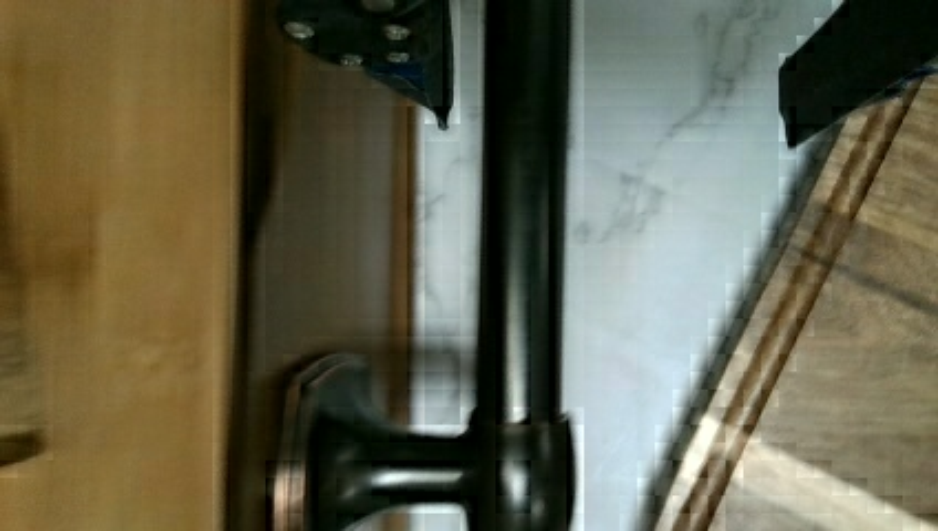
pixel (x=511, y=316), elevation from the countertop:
81 mm.
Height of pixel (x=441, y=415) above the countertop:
0 mm.
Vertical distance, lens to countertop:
236 mm.
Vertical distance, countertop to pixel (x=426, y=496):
81 mm.
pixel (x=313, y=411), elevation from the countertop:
93 mm.
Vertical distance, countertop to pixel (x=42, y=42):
125 mm.
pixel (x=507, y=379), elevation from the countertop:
82 mm.
